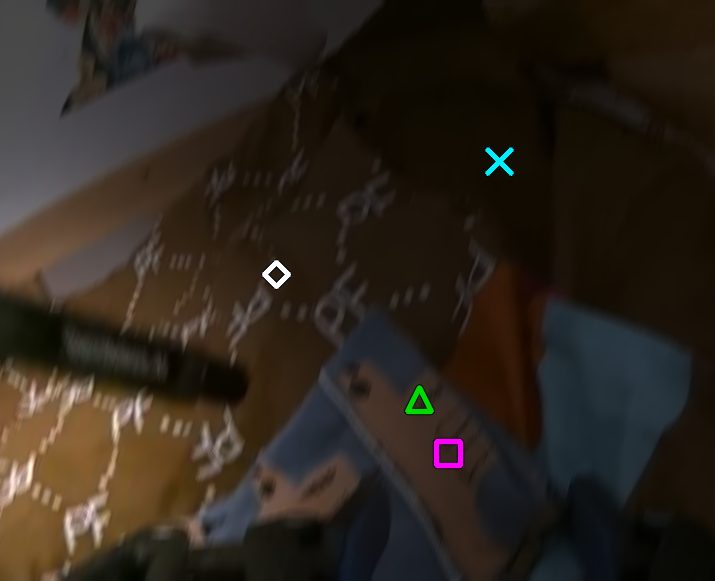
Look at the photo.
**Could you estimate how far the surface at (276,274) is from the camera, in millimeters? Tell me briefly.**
339 millimetres or so.

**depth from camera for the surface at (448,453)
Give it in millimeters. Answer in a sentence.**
It's roughly 182 millimetres from the lens.

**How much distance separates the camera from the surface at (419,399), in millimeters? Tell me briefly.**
About 204 millimetres from the camera.

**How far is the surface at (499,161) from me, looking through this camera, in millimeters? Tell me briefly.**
346 millimetres.

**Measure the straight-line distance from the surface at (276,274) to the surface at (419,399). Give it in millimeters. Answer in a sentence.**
The distance is about 157 millimetres.

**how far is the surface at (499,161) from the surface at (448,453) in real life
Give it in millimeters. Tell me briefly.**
Estimated: 214 millimetres.

